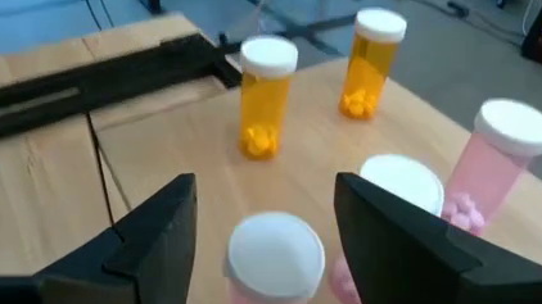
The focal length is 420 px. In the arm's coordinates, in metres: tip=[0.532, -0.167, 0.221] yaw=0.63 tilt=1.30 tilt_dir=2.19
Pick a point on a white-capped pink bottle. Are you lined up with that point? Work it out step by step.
White-capped pink bottle: pixel (271, 280)
Where the gripper would land if it went straight down: (268, 225)
Offset right in the picture ≈ 0.000 m
Offset up in the picture ≈ -0.015 m
Picture right, in the arm's axes = (cos(yaw), sin(yaw)) = (cos(0.63), sin(0.63)) = (0.808, 0.589)
Picture up, in the arm's axes = (-sin(yaw), cos(yaw)) = (-0.589, 0.808)
Move = offset right * picture right + offset up * picture up = 0.000 * (0.808, 0.589) + (-0.015) * (-0.589, 0.808) = (0.009, -0.012) m
New position = tip + move = (0.532, -0.167) + (0.009, -0.012) = (0.541, -0.179) m
Length of the move = sqrt(0.009^2 + (-0.012)^2) = 0.015 m
Lined up (within 0.02 m)? 0.015 < 0.02, so yes
